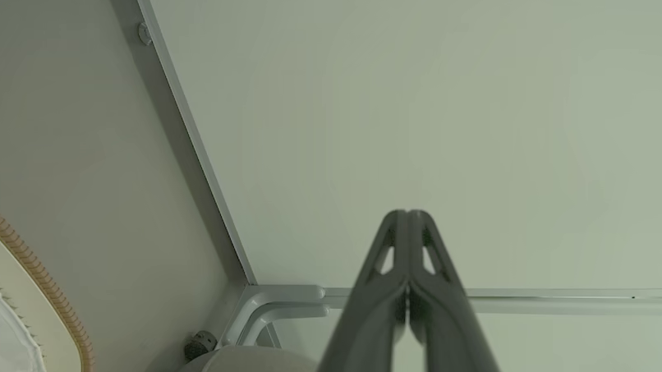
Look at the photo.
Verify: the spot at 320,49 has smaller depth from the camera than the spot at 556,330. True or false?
true
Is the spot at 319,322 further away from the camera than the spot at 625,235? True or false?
true
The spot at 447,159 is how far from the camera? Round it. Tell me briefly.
68 centimetres from the camera.
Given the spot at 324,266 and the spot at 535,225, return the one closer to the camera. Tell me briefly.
Should be the spot at 535,225.
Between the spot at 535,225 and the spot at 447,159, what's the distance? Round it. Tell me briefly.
Somewhere around 23 centimetres.
